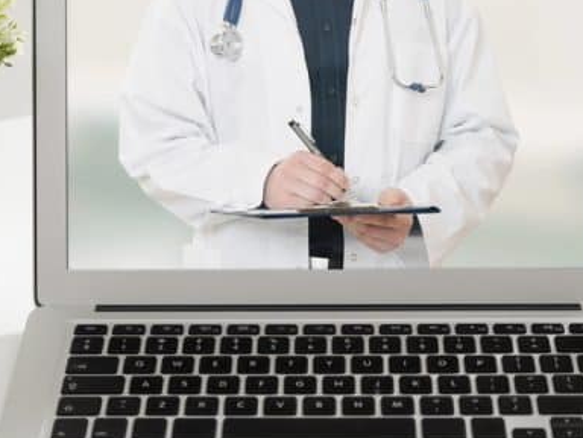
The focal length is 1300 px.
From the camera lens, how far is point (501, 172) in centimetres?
97

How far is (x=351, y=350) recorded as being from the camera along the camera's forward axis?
930 millimetres

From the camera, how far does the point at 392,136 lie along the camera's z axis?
961 mm

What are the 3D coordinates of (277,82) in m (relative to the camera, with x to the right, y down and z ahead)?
(-0.01, -0.10, 0.96)

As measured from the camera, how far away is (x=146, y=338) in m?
0.94

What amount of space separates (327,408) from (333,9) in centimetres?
30

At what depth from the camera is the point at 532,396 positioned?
877 mm

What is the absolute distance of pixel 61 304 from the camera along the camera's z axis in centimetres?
98

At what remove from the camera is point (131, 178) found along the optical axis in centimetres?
97

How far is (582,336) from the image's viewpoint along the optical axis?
3.07ft

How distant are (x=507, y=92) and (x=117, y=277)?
0.32m

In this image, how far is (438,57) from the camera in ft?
3.19

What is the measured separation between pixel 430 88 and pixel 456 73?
0.02 m

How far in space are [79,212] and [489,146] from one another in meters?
0.31

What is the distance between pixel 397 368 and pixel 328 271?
0.34ft

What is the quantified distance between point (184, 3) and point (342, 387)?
0.31 m

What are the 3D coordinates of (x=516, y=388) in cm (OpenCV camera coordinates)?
(15, 12, 89)

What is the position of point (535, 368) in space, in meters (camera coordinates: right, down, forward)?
(0.17, 0.10, 0.90)
